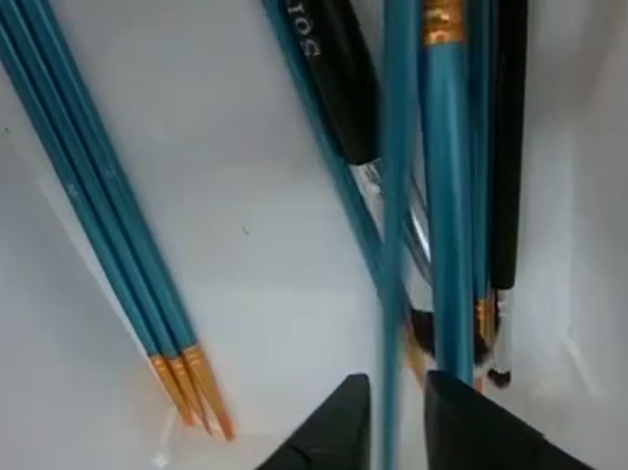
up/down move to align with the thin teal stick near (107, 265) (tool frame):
up by 0.017 metres
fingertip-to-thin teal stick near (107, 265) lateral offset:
left by 0.072 metres
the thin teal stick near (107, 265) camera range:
0.136 metres
